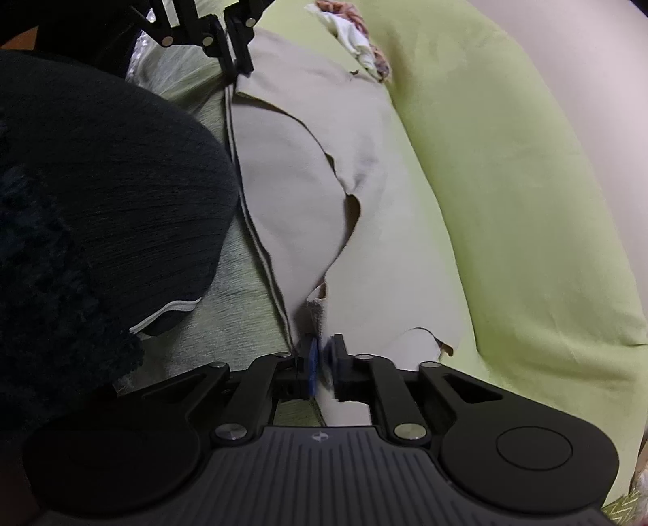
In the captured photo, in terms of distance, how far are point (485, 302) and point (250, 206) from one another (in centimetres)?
60.7

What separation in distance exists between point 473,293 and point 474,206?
197 mm

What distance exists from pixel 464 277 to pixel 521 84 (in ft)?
1.730

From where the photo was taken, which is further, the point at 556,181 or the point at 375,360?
the point at 556,181

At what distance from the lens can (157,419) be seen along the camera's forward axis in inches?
2.21

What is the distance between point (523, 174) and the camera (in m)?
0.540

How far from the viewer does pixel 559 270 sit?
503mm

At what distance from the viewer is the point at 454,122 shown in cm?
62.6

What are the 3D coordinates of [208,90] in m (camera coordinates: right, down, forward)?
(-0.086, -0.141, 0.185)

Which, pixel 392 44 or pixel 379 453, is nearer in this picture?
pixel 379 453

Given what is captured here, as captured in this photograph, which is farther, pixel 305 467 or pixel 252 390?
pixel 252 390

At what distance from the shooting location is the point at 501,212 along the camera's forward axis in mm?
576

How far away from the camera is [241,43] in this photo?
0.148m

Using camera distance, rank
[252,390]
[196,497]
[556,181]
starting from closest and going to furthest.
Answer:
1. [196,497]
2. [252,390]
3. [556,181]

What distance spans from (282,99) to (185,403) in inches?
8.19

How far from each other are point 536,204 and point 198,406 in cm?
70.6

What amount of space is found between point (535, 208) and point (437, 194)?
0.781 feet

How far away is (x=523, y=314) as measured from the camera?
0.556 meters

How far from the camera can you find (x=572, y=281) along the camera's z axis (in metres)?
0.486

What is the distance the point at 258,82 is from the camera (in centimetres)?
18.6

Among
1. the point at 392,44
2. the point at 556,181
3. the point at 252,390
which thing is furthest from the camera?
the point at 392,44

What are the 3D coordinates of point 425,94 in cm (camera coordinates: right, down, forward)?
(27.1, -48.7, 66.5)

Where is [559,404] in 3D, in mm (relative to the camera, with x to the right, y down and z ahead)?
(532, 286, 480)
